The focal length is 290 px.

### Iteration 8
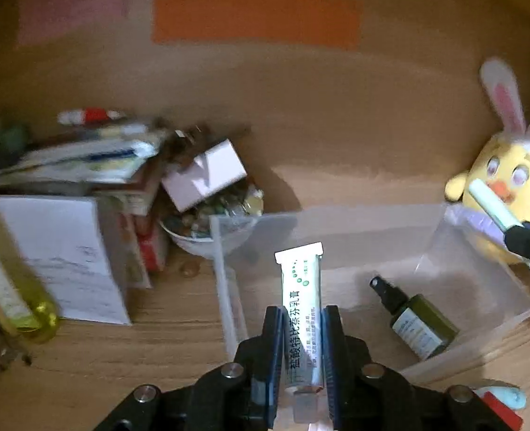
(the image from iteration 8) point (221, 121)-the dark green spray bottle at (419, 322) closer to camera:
The dark green spray bottle at (419, 322).
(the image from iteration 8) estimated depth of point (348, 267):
29.8 cm.

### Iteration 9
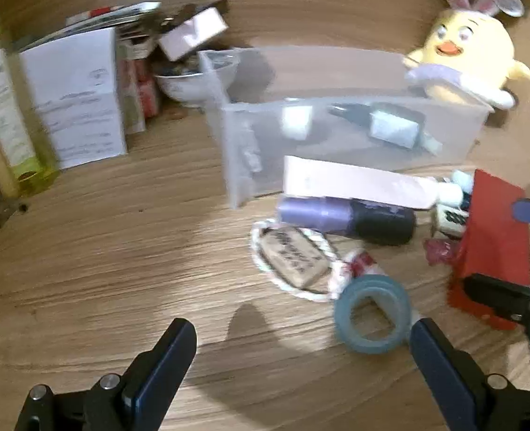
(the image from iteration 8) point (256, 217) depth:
23.9 cm.
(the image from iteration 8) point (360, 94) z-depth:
29.2 cm.
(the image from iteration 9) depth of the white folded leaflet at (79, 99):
21.5 cm.
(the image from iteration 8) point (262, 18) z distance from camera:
23.6 cm.
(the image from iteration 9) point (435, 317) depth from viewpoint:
14.0 cm.
